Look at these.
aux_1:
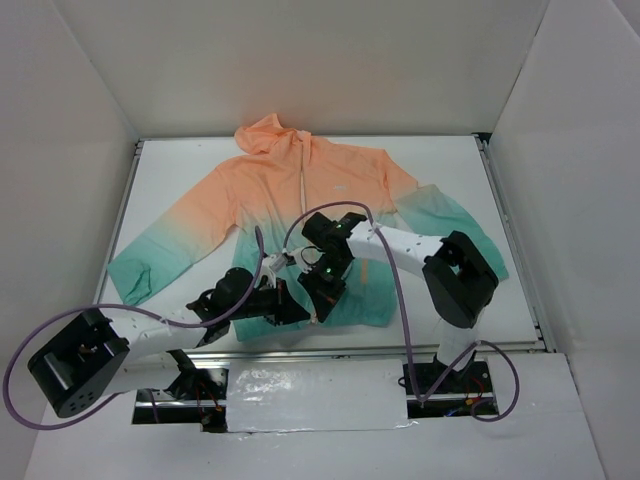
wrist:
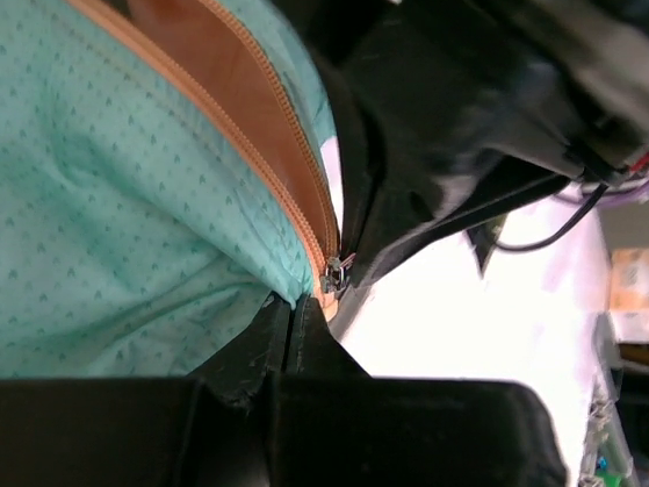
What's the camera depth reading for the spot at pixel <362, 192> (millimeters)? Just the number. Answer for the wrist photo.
126

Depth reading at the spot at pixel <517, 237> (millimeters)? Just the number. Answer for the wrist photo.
492

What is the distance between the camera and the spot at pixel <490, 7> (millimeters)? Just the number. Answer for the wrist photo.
55

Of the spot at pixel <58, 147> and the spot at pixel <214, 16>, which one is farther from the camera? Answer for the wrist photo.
spot at pixel <214, 16>

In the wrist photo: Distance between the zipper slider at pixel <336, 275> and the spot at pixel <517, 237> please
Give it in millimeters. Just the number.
390

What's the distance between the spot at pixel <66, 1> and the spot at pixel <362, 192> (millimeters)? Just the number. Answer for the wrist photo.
115

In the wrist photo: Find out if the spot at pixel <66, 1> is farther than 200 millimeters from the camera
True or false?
False.

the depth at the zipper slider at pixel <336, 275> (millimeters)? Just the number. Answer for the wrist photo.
158

